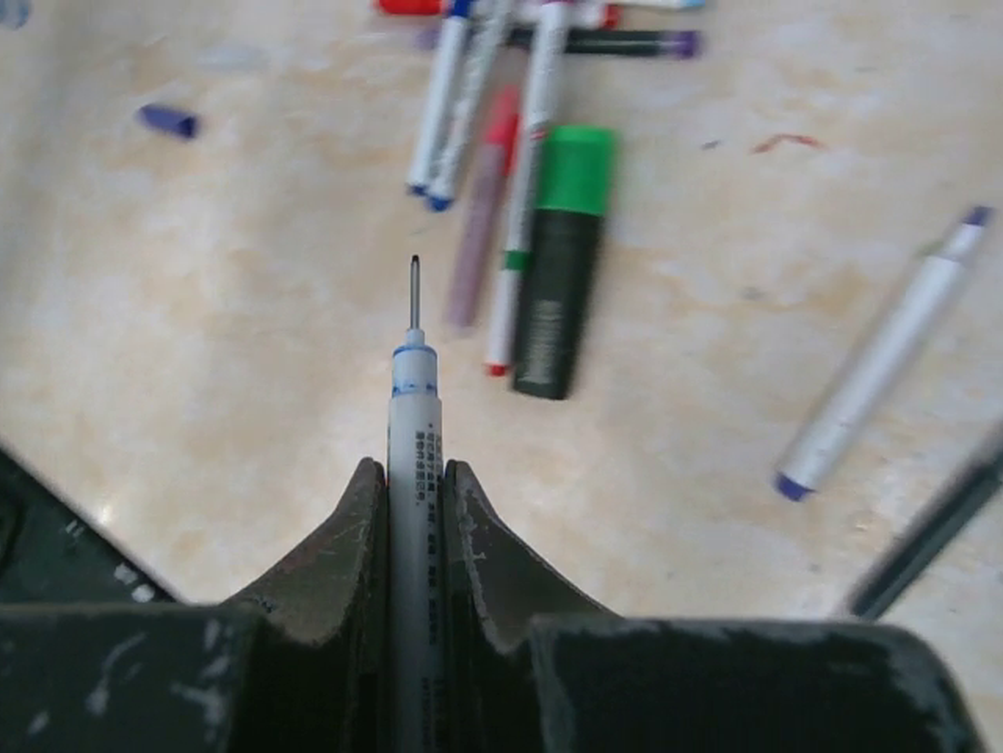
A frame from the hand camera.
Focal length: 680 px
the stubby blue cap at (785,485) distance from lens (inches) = 9.5
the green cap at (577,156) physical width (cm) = 2.7
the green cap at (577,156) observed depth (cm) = 25.6
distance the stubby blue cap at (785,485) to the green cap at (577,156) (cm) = 14.3
